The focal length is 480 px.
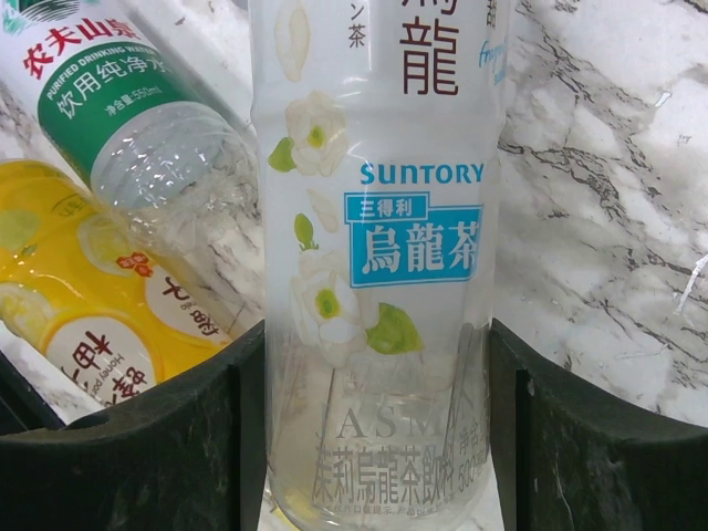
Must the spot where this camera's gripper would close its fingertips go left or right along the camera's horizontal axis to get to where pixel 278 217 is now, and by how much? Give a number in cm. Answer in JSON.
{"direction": "left", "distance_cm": 2.4}

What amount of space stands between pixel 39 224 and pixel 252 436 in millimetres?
169

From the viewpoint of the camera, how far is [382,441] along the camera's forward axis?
0.11 m

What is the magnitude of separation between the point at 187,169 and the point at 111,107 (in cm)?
3.7

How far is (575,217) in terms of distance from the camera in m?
0.19

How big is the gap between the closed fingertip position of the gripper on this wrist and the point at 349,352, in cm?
4.8

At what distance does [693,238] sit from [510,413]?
0.12 metres

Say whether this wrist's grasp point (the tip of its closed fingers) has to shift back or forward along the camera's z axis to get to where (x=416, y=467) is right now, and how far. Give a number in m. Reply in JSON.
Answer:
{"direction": "back", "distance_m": 0.041}

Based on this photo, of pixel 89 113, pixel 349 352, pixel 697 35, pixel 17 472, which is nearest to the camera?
pixel 17 472

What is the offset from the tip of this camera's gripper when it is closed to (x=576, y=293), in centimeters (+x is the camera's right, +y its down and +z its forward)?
(8.3, -0.8, 4.0)

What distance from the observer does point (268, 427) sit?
121 mm

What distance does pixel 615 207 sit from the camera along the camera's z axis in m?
0.18

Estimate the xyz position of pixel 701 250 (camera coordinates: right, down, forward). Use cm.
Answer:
(13.2, -0.6, 16.9)

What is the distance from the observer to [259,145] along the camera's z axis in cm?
10.6

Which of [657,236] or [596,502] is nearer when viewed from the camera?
[596,502]

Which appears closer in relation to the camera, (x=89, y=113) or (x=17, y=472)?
(x=17, y=472)

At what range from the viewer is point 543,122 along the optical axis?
0.613 feet

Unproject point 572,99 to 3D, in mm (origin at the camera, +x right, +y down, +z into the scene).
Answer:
(86, -66, 182)

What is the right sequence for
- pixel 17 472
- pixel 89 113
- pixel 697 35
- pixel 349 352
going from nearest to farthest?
pixel 17 472 → pixel 349 352 → pixel 697 35 → pixel 89 113

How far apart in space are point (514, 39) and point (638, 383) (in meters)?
0.15

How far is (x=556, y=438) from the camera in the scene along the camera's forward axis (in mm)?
70

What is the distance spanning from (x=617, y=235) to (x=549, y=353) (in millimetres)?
56

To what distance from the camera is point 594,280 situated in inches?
7.30

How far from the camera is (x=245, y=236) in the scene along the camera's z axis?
24.9cm

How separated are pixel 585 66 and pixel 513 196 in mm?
57

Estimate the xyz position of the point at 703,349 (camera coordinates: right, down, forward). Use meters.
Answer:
(0.136, 0.033, 0.172)

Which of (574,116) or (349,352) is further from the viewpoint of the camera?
(574,116)
